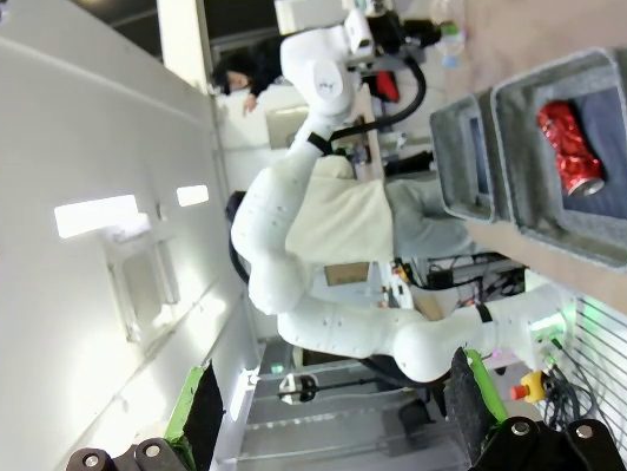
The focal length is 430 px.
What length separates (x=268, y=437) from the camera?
161.42 inches

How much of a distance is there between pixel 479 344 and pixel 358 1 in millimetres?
1528

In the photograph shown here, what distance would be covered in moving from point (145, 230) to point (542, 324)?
9.692ft

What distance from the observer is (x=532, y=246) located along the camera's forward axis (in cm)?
69.5

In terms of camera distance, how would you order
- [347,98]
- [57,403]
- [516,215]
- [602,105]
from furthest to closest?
[57,403]
[347,98]
[516,215]
[602,105]

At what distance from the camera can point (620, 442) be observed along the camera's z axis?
1.980 feet

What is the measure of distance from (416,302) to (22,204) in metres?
2.267

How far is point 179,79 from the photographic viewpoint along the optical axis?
463.4cm

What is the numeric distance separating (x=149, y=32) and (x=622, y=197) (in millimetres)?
6362

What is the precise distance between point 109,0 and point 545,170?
6.706 meters

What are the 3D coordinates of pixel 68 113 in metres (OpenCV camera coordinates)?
(-1.535, -0.775, 2.334)

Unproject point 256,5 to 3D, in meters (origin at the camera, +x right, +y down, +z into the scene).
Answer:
(-0.839, -3.355, 5.637)

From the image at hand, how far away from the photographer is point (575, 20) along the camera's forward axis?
1.392 feet

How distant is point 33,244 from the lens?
6.074 feet

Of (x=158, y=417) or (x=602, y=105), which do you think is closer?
(x=602, y=105)

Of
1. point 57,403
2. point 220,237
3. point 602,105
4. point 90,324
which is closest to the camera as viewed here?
point 602,105

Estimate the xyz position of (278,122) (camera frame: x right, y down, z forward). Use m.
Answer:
(-0.510, -1.656, 6.149)

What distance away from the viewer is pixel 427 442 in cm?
383.6

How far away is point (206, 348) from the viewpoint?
3941mm

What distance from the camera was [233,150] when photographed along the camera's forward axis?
242.60 inches

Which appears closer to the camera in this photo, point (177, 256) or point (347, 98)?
point (347, 98)

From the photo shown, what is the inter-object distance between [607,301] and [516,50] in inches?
16.27

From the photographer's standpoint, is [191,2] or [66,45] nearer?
[66,45]
